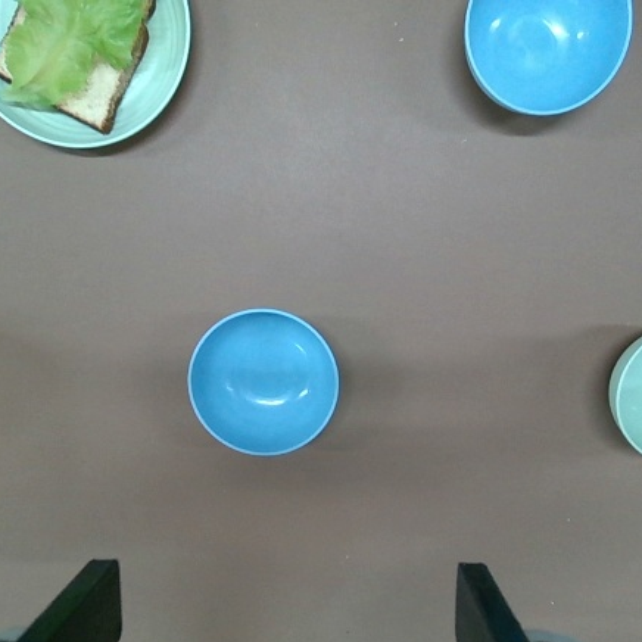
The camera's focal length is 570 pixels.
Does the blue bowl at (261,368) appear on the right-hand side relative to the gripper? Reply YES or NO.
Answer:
NO
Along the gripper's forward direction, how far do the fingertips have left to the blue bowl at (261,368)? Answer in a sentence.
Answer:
That'd be 38.6 cm.
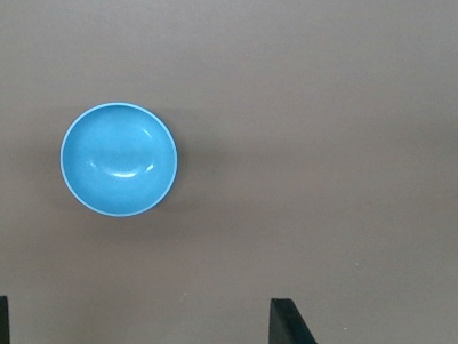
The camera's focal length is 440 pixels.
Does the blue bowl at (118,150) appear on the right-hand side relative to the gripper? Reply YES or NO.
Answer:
NO
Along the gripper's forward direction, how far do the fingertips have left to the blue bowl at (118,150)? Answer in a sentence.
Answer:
That'd be 38.7 cm.
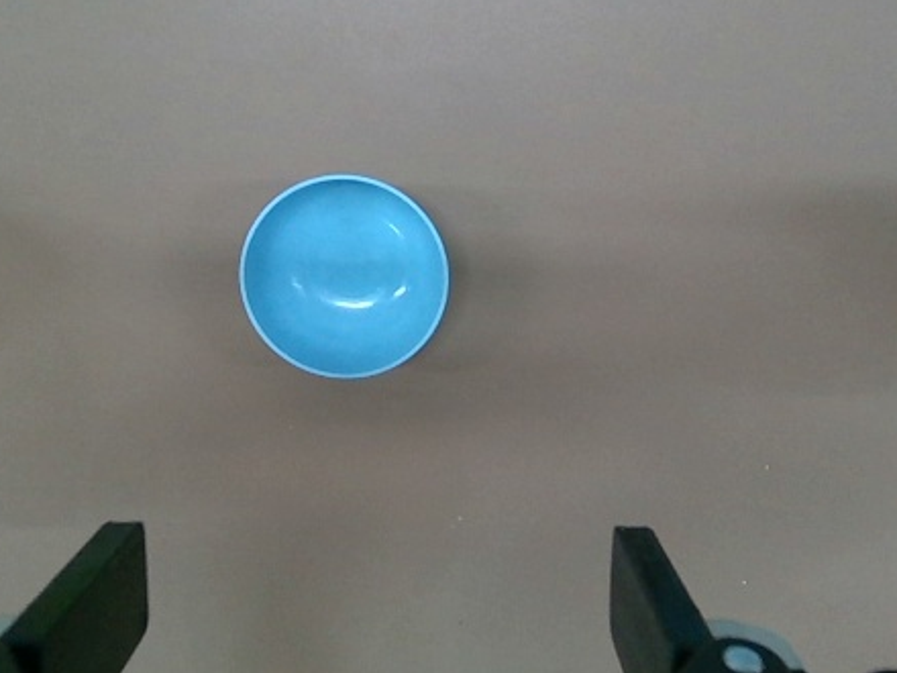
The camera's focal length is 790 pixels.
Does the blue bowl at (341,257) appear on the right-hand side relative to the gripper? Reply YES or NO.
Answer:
NO
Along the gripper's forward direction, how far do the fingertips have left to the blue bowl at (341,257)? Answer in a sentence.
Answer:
That'd be 38.6 cm.
